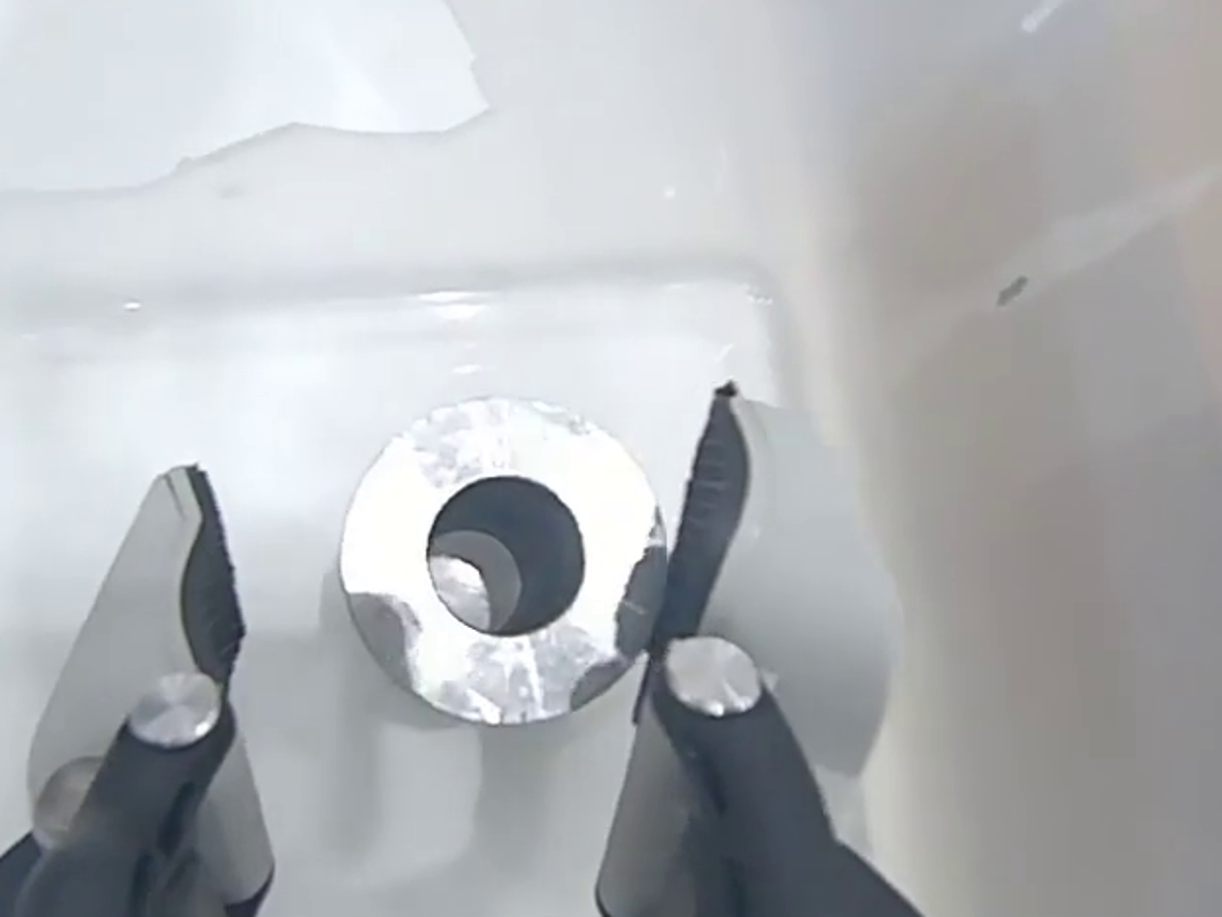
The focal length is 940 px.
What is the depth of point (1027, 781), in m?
0.12
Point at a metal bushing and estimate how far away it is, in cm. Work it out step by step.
Pixel: (505, 540)
Opposite edges: (457, 716), (546, 406)
Apparent size = √((546 - 457)² + (716 - 406)²) = 323 px
Real size ≈ 3.7 cm
Depth = focal length × real size / apparent size = 940 × 3.7 / 323 = 10.8 cm
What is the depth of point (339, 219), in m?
0.15
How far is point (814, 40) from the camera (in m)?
0.11
